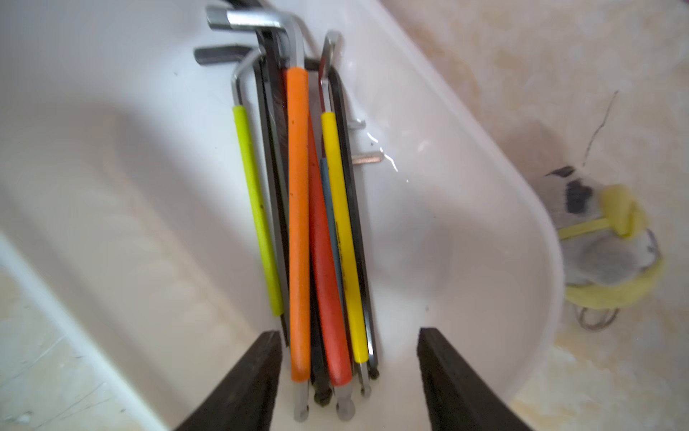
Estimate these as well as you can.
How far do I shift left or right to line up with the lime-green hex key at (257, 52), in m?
Left 0.055 m
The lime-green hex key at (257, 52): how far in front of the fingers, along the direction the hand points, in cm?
11.0 cm
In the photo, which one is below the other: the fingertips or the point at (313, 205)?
The fingertips
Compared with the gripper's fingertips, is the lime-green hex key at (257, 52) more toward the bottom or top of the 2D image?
Top
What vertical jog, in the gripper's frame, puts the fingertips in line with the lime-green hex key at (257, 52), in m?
Up 0.104 m
